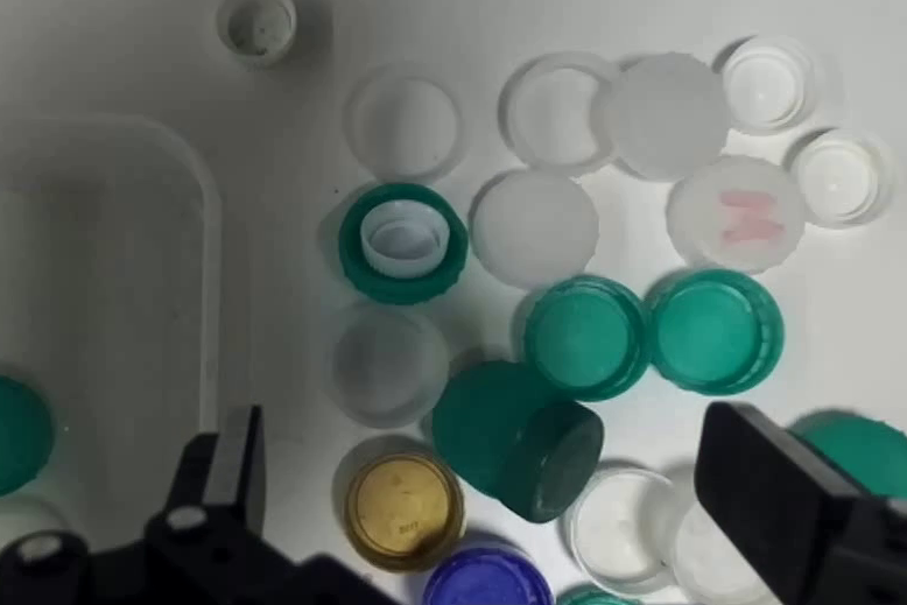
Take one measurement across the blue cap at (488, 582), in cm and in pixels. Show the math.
Real span: about 3.7 cm
Edge pixels: (423, 590), (542, 576)
Span in the image = sqrt((542 - 423)^2 + (590 - 576)^2) = 120 px
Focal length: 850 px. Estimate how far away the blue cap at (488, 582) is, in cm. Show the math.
Distance from the camera = focal length * real span / span in the image = 850 * 3.7 / 120 = 26.2 cm
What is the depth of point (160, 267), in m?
0.281
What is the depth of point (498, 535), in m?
0.276
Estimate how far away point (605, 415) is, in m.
0.276
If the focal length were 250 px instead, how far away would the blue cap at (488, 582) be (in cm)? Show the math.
Distance from the camera = focal length * real span / span in the image = 250 * 3.7 / 120 = 7.7 cm
